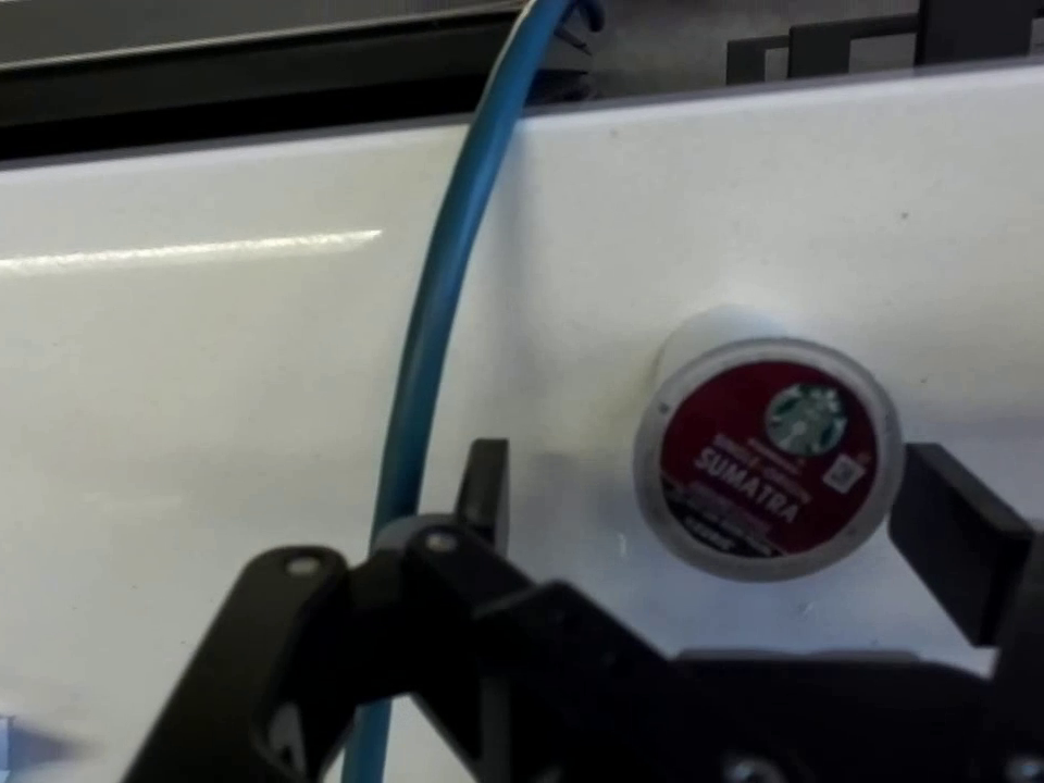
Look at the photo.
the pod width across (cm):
4.9
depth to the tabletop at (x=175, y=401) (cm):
19.9
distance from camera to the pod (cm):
14.7
